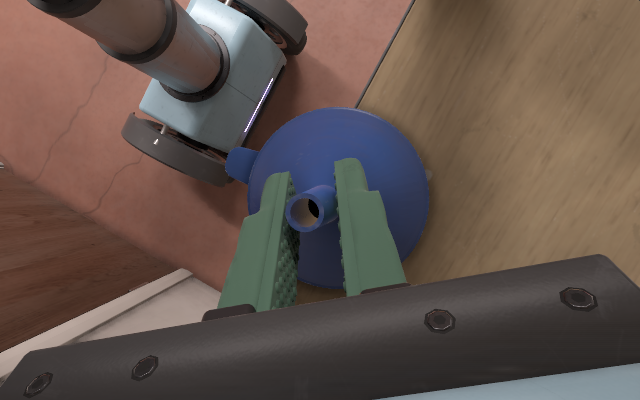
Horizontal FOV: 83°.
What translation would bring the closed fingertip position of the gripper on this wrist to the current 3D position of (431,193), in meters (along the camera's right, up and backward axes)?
(0.074, -0.001, -0.086)

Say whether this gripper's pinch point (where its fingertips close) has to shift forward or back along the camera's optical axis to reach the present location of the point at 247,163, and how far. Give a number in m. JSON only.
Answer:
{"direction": "forward", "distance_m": 0.087}

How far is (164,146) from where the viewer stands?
0.958 m

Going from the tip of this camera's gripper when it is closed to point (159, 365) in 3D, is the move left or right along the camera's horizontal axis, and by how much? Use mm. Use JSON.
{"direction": "left", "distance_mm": 26}

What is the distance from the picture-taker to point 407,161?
0.696 ft

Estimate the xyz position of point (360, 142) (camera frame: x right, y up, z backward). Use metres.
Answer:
(0.022, 0.031, -0.197)

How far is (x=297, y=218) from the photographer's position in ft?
0.402

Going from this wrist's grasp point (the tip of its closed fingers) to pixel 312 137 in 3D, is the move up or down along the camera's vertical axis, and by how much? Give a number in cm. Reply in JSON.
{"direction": "up", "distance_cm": 2.9}

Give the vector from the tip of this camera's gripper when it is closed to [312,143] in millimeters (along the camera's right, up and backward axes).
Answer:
(-3, 25, -44)

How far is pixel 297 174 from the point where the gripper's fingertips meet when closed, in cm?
3.1

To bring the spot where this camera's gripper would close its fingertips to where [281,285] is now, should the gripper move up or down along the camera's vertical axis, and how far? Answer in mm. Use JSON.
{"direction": "down", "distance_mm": 29}

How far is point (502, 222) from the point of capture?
0.235m

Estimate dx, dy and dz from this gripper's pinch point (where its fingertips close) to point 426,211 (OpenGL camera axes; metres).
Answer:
(0.066, -0.013, -0.069)

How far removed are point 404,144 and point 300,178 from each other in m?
0.077

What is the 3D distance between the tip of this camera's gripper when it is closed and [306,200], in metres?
0.008

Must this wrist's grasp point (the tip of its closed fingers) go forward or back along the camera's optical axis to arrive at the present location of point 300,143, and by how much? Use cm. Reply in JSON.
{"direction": "forward", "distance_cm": 5.0}

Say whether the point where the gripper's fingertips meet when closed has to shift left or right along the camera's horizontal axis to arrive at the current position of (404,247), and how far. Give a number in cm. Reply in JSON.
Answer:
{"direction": "right", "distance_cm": 5.2}

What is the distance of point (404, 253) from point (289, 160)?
0.090 m

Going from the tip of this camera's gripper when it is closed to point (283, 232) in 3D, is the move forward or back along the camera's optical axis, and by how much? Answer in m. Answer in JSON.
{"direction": "back", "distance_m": 0.037}

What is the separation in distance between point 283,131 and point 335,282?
0.099 metres
